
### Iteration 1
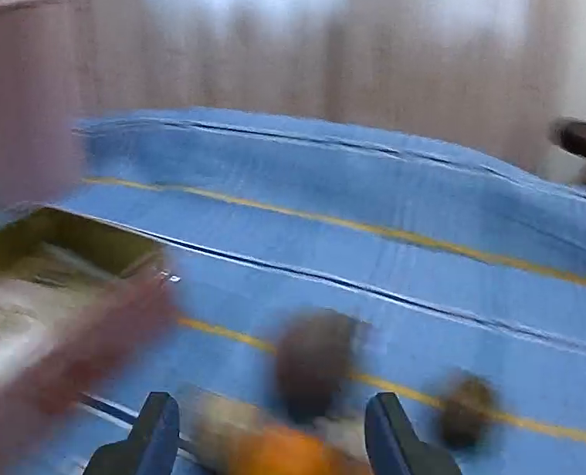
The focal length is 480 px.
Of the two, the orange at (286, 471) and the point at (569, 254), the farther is the point at (569, 254).
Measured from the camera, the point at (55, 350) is 19.0 cm away.

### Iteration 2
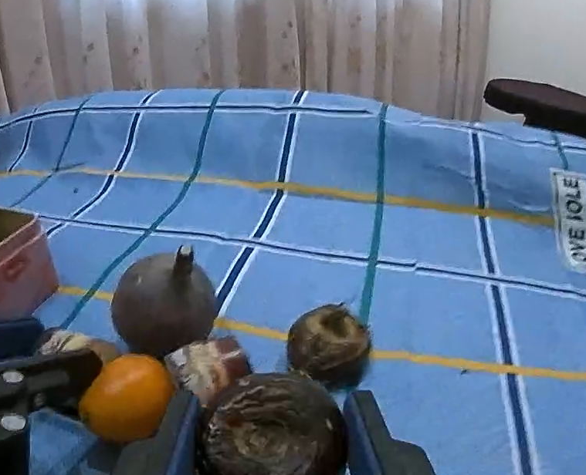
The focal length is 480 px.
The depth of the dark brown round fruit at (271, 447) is 10.1 cm.
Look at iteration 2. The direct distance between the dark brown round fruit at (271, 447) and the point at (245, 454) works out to 0.6 cm.
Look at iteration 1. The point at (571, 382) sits 23.4 cm from the camera.
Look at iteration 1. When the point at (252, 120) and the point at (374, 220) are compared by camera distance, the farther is the point at (252, 120).
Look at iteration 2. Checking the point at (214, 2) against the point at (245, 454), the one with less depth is the point at (245, 454).
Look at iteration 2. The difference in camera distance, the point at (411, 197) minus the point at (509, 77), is -185.3 cm.
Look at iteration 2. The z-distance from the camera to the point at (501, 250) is 29.9 cm.
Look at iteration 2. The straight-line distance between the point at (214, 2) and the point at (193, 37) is 12.3 cm.
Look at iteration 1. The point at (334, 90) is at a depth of 143.7 cm.
